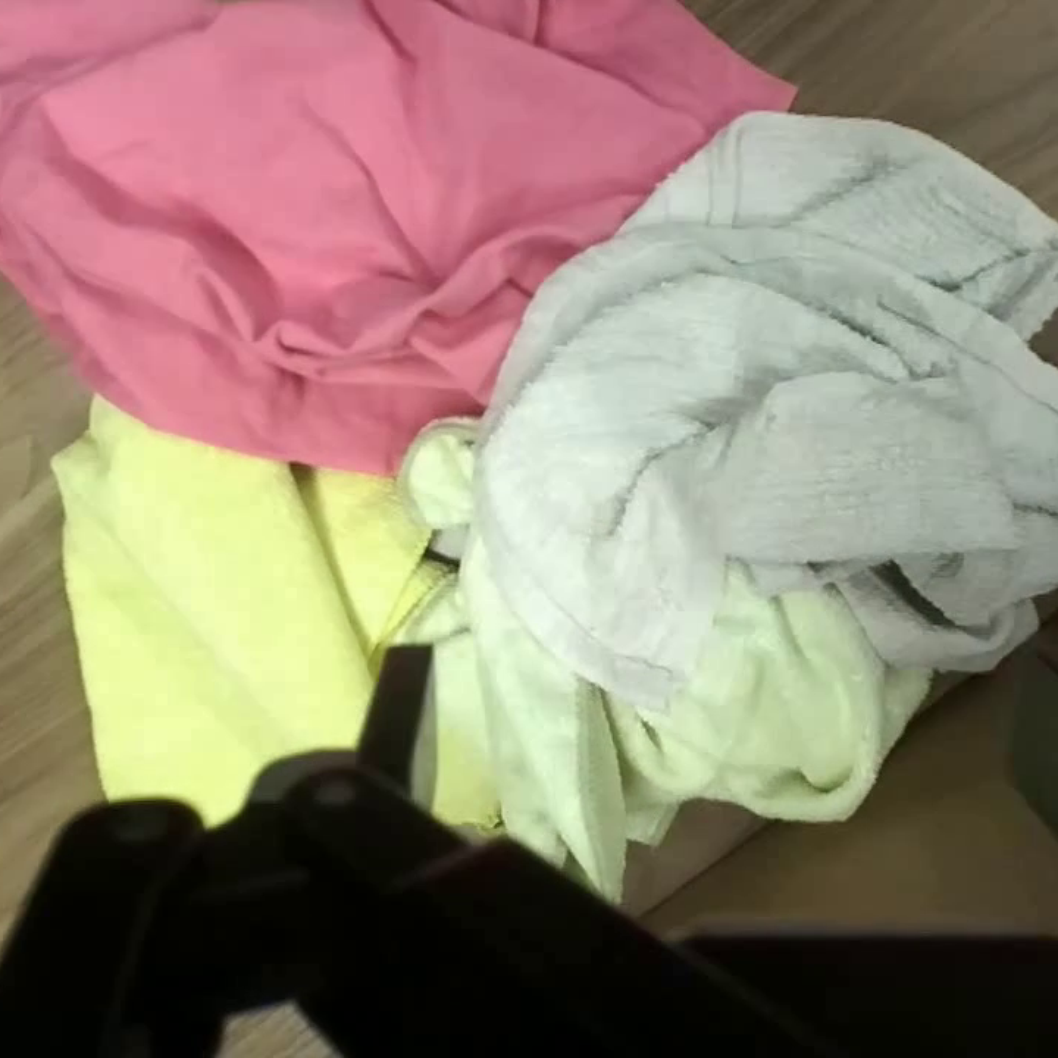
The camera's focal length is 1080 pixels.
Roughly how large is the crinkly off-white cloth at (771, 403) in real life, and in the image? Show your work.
True size ~ 20.2 cm
Edges: (482, 438), (1057, 369)
Size in the image = sqrt((1057 - 482)**2 + (438 - 369)**2) = 579 px
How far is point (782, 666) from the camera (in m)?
0.351
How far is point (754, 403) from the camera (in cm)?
33.8
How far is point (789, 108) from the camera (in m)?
0.383
